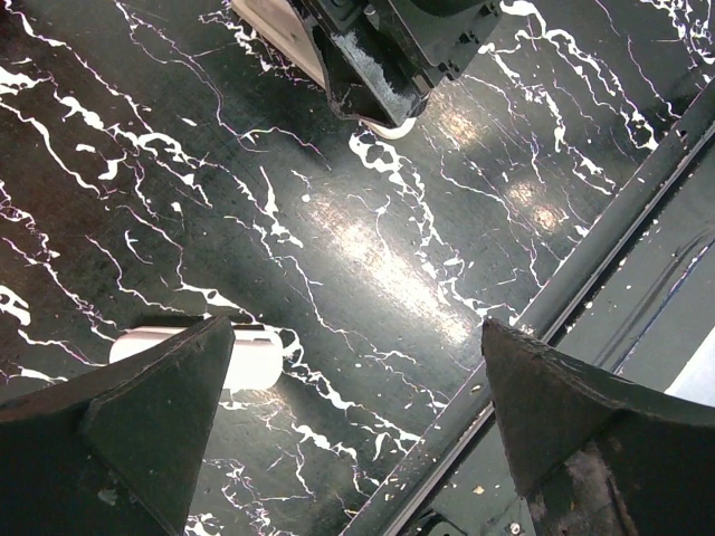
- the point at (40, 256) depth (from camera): 0.285 metres
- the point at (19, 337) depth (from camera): 0.285 metres
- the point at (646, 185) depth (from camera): 0.388 metres
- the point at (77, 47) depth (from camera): 0.283 metres
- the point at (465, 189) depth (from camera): 0.349 metres
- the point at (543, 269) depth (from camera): 0.369 metres
